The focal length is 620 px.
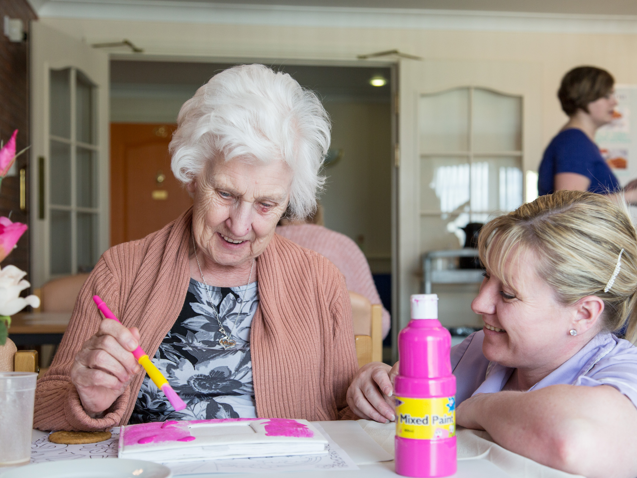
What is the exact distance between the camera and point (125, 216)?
22.0 ft

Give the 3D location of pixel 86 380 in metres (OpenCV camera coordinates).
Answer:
(-0.35, 0.21, 0.94)

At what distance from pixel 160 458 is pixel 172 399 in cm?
7

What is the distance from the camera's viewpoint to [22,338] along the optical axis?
2.18 meters

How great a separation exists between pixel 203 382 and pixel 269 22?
367cm

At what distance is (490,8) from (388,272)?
3.21m

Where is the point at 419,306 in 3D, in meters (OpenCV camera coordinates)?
(0.12, 0.08, 0.72)

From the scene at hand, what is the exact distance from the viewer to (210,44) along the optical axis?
172 inches

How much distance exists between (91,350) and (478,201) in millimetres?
3987

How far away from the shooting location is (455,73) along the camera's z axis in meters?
4.44

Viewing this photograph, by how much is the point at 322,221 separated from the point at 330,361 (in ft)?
6.01

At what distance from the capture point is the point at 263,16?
444 cm

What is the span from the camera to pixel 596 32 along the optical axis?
4636mm

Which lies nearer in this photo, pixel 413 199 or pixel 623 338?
pixel 623 338

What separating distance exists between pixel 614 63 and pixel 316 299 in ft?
13.9

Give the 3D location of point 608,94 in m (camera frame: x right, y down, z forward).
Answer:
(1.30, -0.65, 2.75)

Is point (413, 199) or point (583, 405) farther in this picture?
point (413, 199)

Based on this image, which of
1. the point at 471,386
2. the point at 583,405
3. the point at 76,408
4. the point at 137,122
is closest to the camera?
the point at 583,405

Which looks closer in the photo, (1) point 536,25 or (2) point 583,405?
(2) point 583,405

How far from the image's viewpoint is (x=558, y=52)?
4631 millimetres

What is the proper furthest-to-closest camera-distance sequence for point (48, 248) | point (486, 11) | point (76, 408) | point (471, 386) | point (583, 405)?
point (486, 11)
point (48, 248)
point (471, 386)
point (76, 408)
point (583, 405)

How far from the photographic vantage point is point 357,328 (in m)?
2.05

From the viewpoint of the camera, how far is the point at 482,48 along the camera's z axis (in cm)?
457
